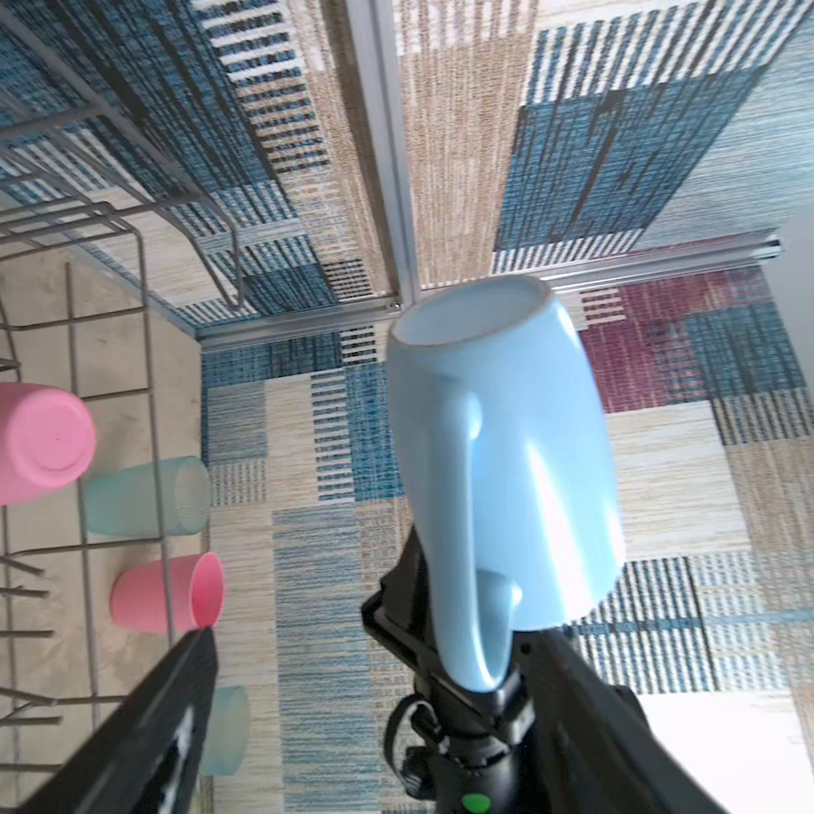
**What lateral offset do the fingertips have to make up to be aligned with the light-blue mug located at 516,452?**
1.8 inches right

**Still short of the light-blue mug located at 516,452 after the jaws advance 1 inch straight ahead? True or false?**
true

